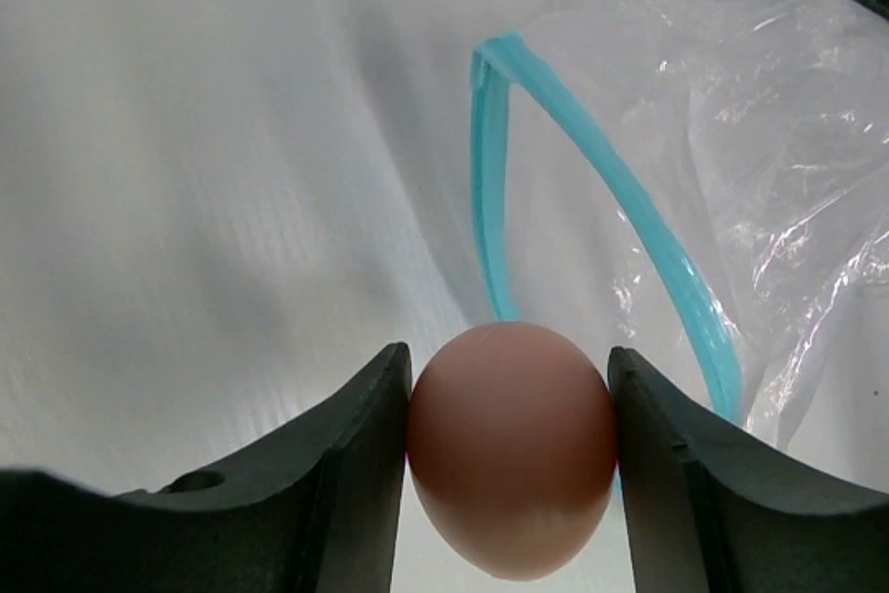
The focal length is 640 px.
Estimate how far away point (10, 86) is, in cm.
15.9
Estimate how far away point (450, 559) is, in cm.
23.9
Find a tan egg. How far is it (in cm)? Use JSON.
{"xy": [512, 448], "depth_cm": 11.9}
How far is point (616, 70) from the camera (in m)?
0.26
